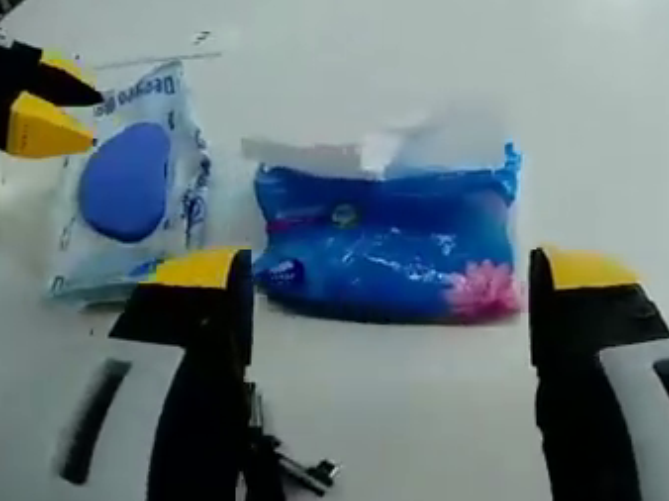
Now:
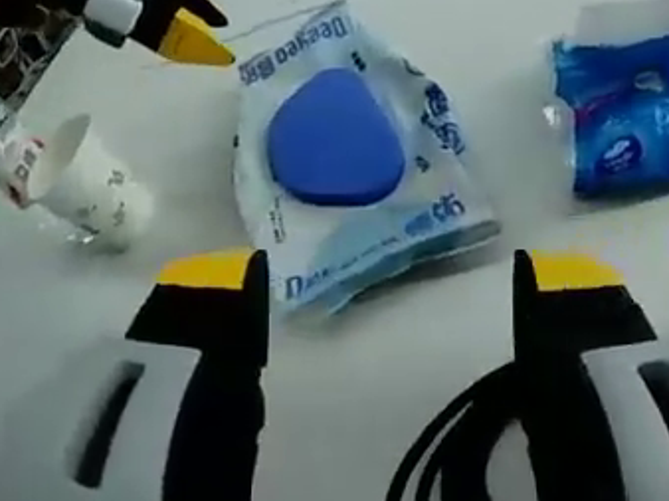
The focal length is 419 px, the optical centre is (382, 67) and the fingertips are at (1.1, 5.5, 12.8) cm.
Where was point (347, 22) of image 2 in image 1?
[176, 83]
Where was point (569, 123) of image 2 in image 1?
[265, 229]
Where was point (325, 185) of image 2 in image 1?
[104, 217]
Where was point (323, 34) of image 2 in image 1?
[155, 88]
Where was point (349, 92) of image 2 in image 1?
[151, 146]
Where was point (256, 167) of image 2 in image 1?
[70, 187]
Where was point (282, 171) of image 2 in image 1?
[84, 196]
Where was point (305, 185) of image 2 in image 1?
[92, 213]
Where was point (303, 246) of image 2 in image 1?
[73, 258]
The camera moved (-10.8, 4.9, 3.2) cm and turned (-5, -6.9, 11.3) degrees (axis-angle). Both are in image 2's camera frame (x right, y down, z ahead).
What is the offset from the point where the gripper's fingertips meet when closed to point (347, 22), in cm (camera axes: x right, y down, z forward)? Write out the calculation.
Same point in image 1: (176, 83)
Lens distortion: too large to triangulate
Estimated depth ≈ 32.3 cm
Right of the camera = (x − centre x) × depth ÷ focal length = (347 − 382) × 32.3 ÷ 419 = -2.7 cm
Down from the camera = (y − centre y) × depth ÷ focal length = (22 − 67) × 32.3 ÷ 419 = -3.5 cm
Offset = (right, down, depth) − fingertips = (-2.7, -3.5, 32.3) − (1.1, 5.5, 12.8) = (-3.8, -9.0, 19.5) cm
Between the fingers? no
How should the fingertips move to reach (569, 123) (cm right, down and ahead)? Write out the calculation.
Same point in image 1: (265, 229)
Lens distortion: too large to triangulate
Estimated depth ≈ 18.2 cm
Right of the camera ≈ 8.8 cm
Down from the camera ≈ 2.7 cm
Offset = (right, down, depth) − fingertips = (8.8, 2.7, 18.2) − (1.1, 5.5, 12.8) = (7.7, -2.8, 5.4) cm
Between the fingers? no
